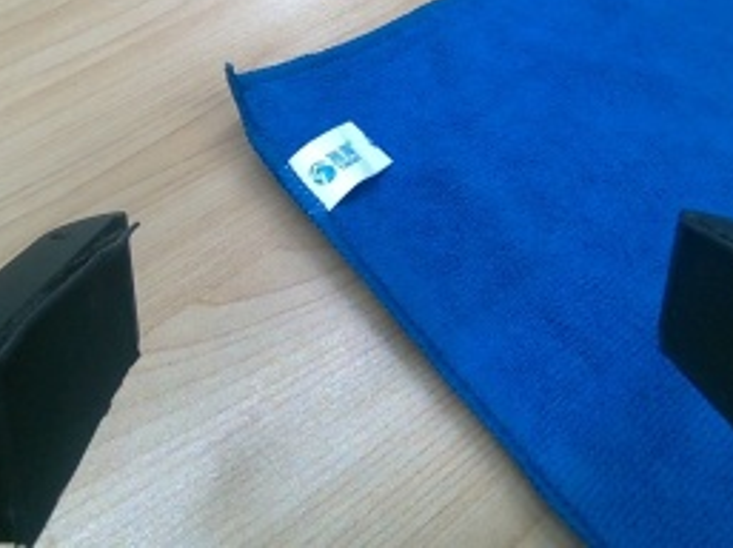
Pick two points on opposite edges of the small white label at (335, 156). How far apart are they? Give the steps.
Physical size ≈ 2.1 cm
Edge pixels: (319, 134), (356, 185)
Apparent size = sqrt((356 - 319)^2 + (185 - 134)^2) = 63 px
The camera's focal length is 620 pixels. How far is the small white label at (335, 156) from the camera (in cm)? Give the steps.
Depth = focal length * physical size / apparent size = 620 * 2.1 / 63 = 20.7 cm
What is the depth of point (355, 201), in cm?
19.9
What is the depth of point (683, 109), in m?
0.222
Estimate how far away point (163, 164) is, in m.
0.206
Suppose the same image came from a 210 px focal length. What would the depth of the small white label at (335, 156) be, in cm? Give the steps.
Depth = focal length * physical size / apparent size = 210 * 2.1 / 63 = 7.0 cm
